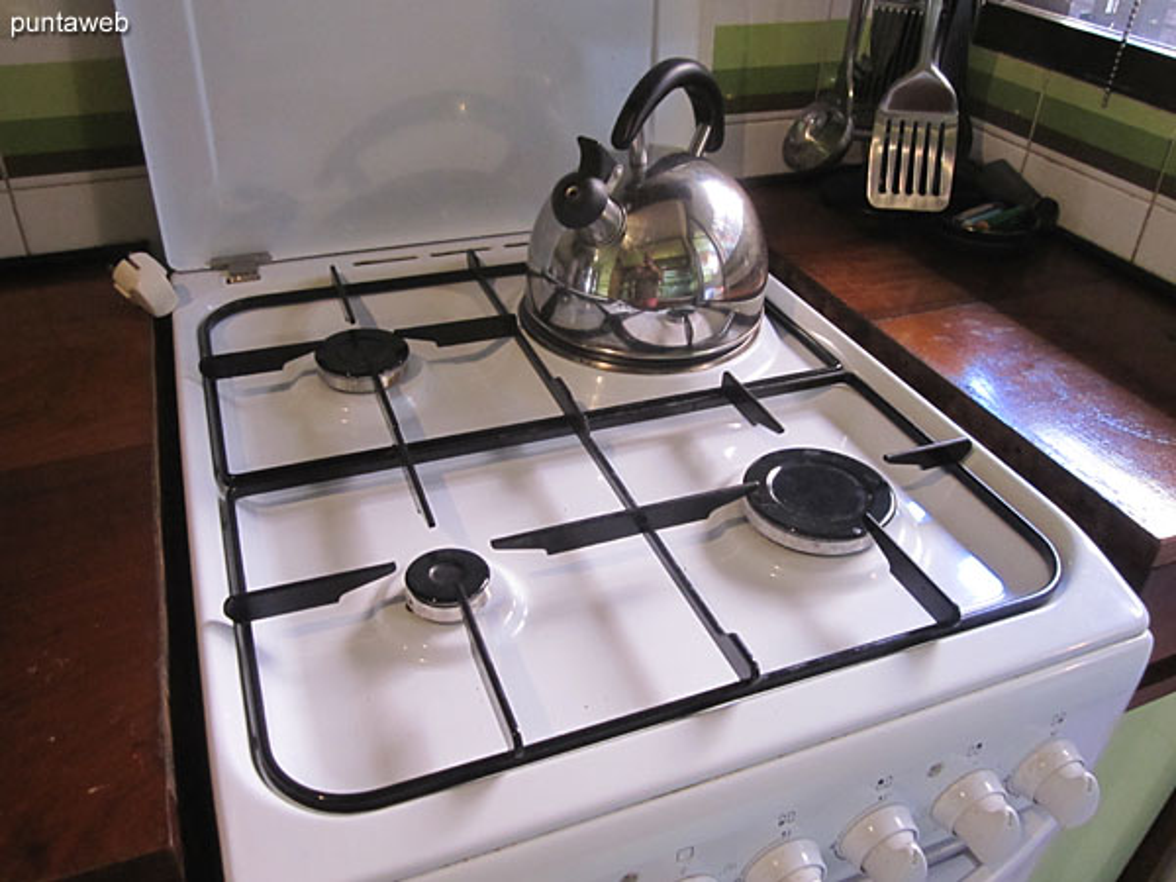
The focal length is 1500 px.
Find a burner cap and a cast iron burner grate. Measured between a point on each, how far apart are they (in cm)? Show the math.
Burner cap: at (816, 500), depth ~ 87.6 cm
Cast iron burner grate: at (559, 534), depth ~ 83.1 cm
Offset in the image plane ~ 15.0 cm
Depth offset = 87.6 - 83.1 = 4.5 cm
Distance = sqrt(offset in the image plane**2 + depth offset**2) = sqrt(15.0**2 + 4.5**2) = 15.7 cm
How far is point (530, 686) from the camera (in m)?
0.774
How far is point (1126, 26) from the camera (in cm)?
113.8
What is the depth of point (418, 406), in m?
0.977
